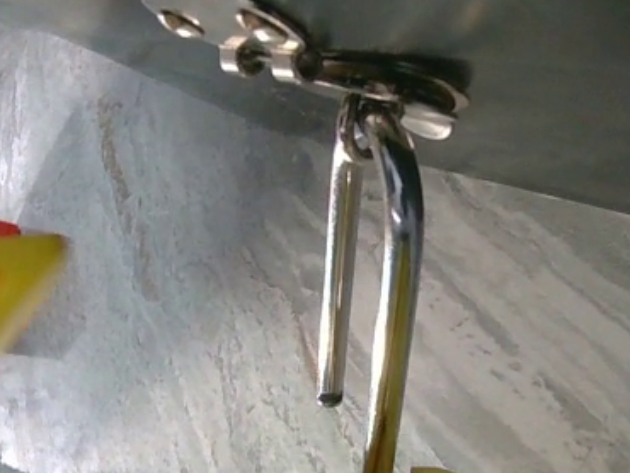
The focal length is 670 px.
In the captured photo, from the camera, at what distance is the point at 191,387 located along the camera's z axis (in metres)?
0.195

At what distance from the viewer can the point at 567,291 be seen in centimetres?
11.4

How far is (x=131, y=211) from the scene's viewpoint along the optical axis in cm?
25.5

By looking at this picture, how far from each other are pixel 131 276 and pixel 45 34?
0.230 metres

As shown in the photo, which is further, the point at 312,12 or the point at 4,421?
the point at 4,421

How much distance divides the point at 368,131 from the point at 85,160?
0.254 m

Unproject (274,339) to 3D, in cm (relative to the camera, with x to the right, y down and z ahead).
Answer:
(-1.0, 2.7, 17.2)

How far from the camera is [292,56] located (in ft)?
0.241

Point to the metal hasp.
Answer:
(244, 41)

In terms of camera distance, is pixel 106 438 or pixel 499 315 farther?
pixel 106 438

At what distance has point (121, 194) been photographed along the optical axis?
0.868 ft

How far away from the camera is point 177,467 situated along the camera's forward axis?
0.190 m

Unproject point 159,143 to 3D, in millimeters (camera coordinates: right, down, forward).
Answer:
(-57, -34, 251)

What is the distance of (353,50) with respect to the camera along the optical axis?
71 mm

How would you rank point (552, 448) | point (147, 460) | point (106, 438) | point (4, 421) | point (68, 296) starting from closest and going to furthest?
point (552, 448) < point (147, 460) < point (106, 438) < point (68, 296) < point (4, 421)

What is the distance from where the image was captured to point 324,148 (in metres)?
0.175

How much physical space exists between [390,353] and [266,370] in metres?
0.100

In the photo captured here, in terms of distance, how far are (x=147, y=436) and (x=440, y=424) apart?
0.113 m
